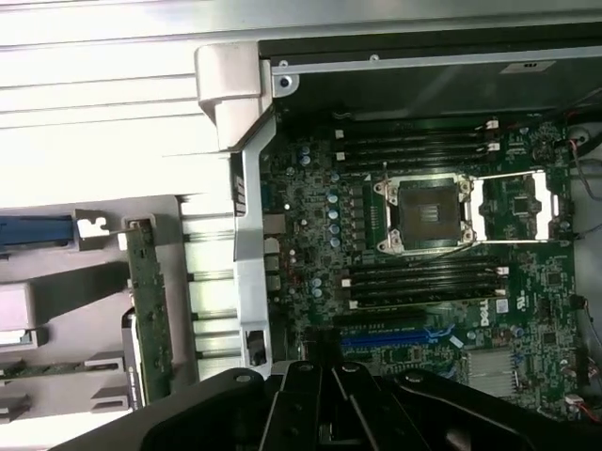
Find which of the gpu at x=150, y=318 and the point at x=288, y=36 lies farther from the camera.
point at x=288, y=36
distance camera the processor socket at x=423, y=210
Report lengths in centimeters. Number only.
35
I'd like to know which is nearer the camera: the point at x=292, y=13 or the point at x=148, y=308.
point at x=148, y=308
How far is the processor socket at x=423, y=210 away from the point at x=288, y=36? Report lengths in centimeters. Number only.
22
